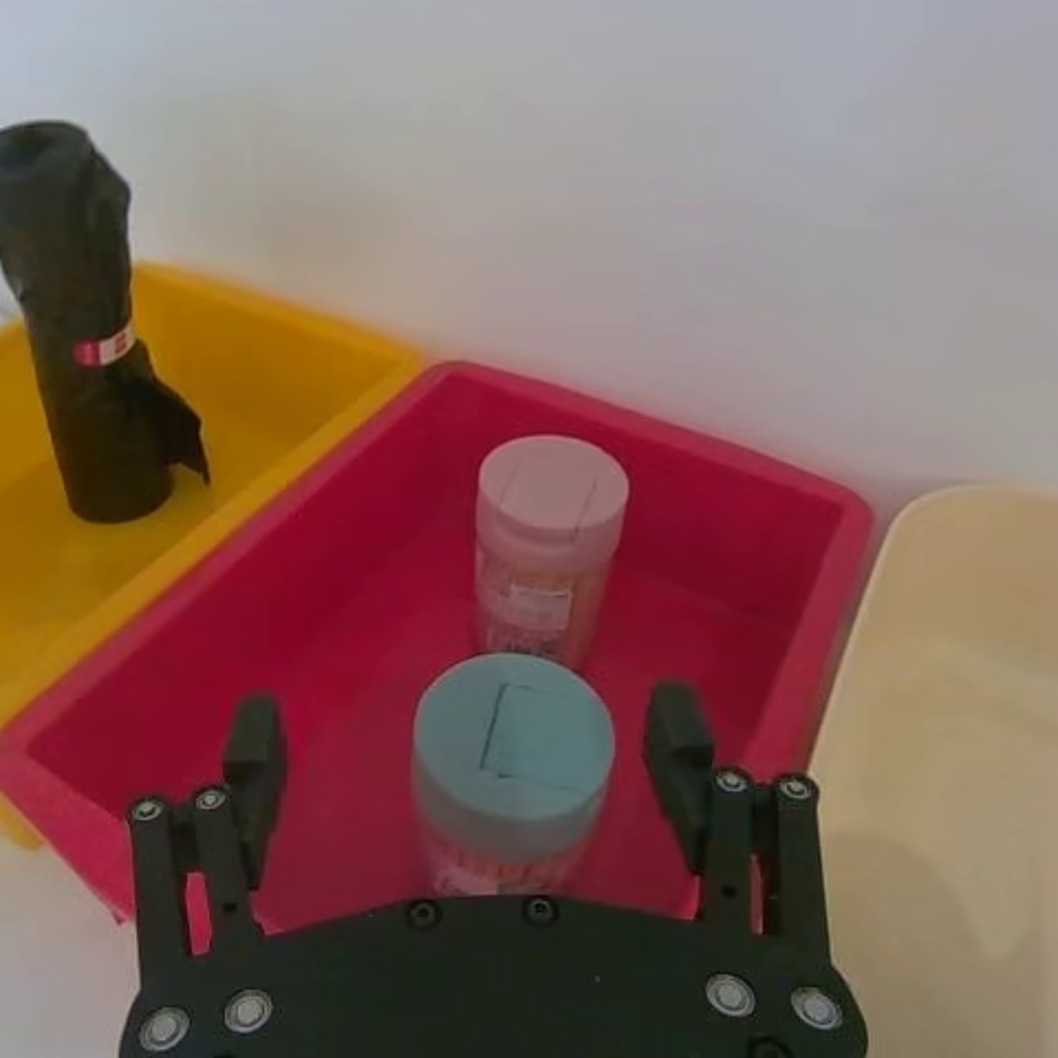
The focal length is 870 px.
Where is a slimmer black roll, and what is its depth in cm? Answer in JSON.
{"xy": [51, 199], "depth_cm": 29.0}
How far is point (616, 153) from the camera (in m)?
0.312
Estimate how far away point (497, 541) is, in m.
0.287
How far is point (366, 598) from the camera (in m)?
0.357
